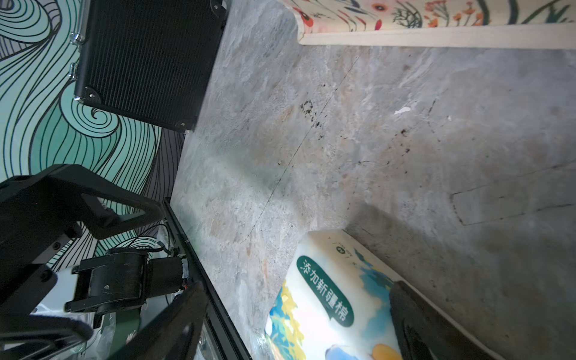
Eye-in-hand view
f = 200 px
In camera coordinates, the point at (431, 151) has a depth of 14 cm.
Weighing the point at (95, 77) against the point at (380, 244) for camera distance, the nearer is the point at (380, 244).
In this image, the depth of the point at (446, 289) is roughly 12 cm.
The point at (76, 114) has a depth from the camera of 47 cm.
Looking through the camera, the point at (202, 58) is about 47 cm away.
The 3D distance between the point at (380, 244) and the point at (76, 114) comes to 67 cm.
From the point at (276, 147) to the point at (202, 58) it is 35 cm.
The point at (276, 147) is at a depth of 27 cm.
